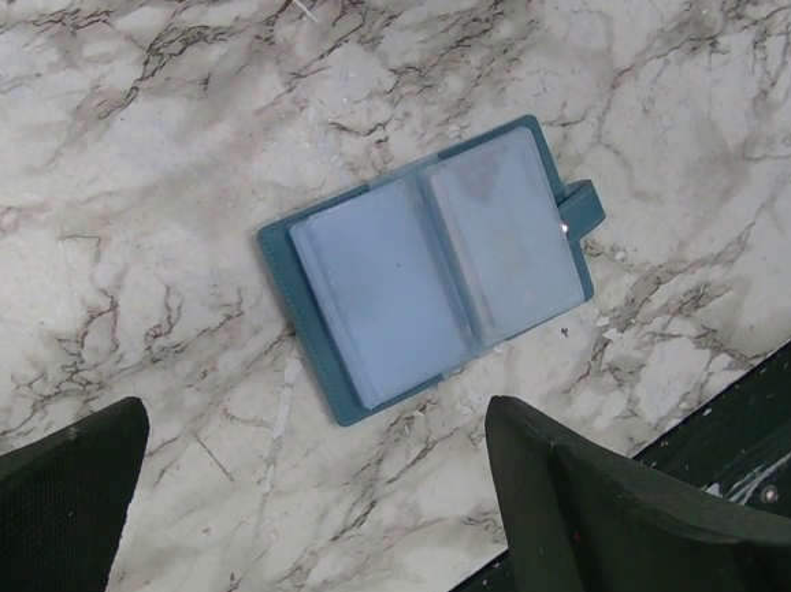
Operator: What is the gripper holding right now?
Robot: Nothing
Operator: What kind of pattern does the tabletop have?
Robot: Marble-like veining
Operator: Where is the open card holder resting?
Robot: The open card holder is lying on the tabletop.
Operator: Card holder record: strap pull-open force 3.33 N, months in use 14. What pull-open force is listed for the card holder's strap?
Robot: 3.33 N
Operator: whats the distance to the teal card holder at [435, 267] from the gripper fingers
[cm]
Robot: 15.5
